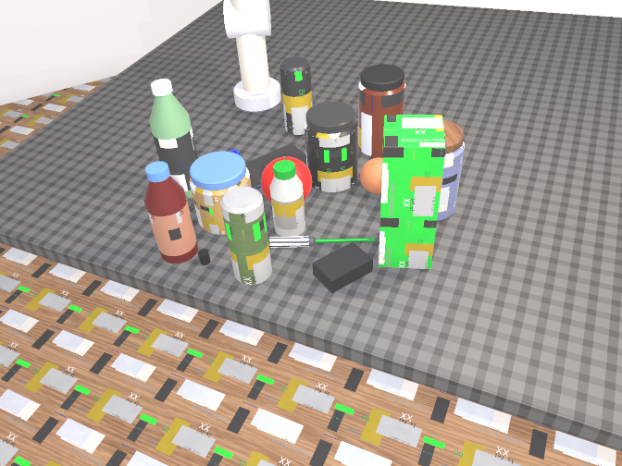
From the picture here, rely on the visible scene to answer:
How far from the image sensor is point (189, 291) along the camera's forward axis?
2.515 feet

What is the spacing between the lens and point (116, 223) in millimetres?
887

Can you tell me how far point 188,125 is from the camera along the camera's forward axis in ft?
2.819

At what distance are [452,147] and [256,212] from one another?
10.95 inches

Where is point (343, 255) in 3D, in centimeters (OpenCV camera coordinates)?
(4.4, 3.1, 77.0)

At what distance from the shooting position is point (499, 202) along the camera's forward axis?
2.880ft

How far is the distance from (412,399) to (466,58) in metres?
0.811

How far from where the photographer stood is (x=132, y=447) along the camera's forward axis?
4.421 feet

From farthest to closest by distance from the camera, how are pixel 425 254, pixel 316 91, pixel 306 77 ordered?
pixel 316 91 → pixel 306 77 → pixel 425 254

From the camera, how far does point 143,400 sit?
4.735 ft

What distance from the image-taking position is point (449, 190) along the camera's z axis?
31.95 inches

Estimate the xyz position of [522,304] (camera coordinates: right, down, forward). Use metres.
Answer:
(0.262, 0.089, 0.725)

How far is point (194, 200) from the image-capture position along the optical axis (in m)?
0.825

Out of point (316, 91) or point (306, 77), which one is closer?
point (306, 77)

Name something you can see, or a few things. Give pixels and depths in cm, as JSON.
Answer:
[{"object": "can", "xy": [295, 93], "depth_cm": 99.1}, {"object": "screwdriver", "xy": [308, 241], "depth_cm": 81.4}, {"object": "bottle", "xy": [169, 214], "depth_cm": 75.2}, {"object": "jar", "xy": [214, 185], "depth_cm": 78.7}]

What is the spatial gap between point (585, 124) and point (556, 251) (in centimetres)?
35.0

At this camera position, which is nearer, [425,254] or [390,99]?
[425,254]

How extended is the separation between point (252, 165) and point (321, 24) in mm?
641
